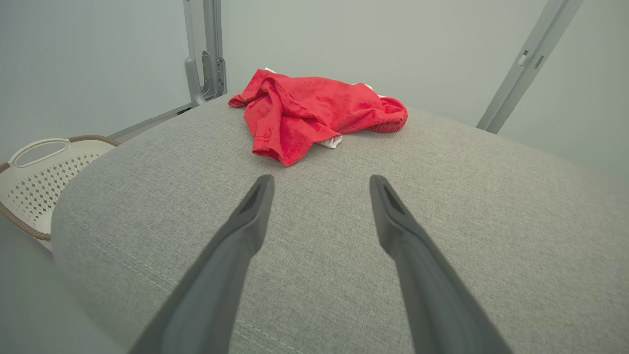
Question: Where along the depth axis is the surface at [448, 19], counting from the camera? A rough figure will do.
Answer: Around 63 cm

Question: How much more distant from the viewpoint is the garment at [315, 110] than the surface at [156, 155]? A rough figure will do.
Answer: Around 5 cm

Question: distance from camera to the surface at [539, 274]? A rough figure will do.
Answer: Around 21 cm

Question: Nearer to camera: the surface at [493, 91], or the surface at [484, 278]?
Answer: The surface at [484, 278]

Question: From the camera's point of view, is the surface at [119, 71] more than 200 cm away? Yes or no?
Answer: No

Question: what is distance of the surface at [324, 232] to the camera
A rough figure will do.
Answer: Around 22 cm

